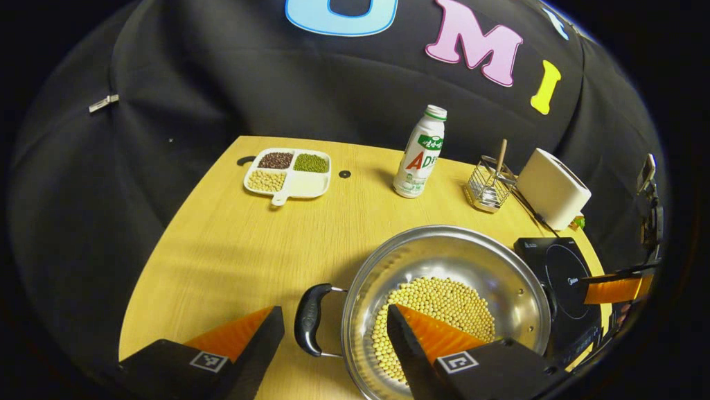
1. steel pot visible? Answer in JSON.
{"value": true}
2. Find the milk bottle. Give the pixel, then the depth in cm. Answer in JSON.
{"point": [420, 157], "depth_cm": 37.6}
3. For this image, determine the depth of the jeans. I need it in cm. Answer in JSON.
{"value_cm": null}
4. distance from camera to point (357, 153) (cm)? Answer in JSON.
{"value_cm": 55.8}
